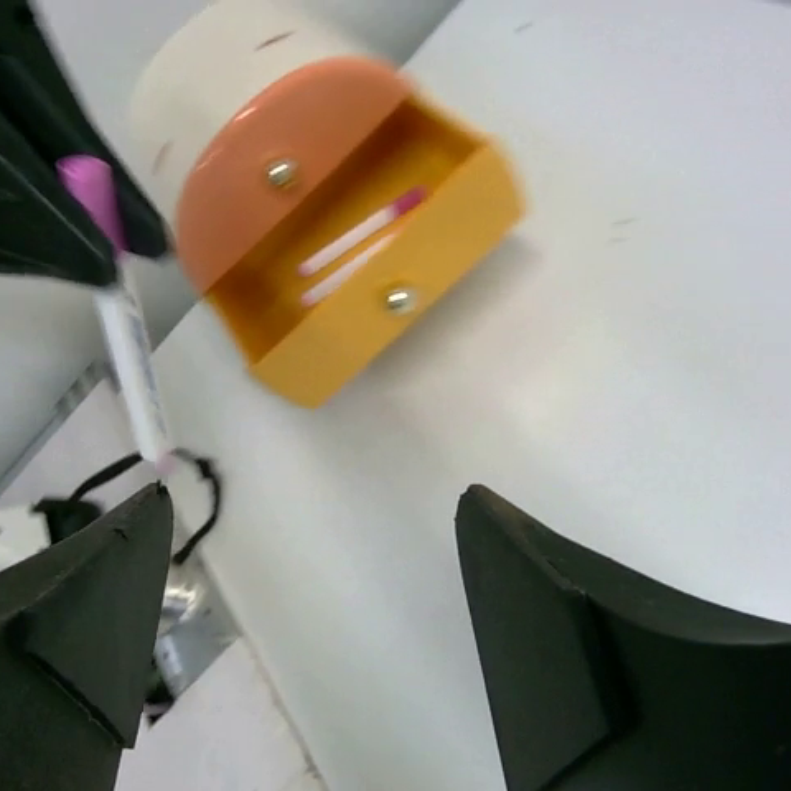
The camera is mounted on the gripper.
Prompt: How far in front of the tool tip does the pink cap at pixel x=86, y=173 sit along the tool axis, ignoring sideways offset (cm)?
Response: 9.0

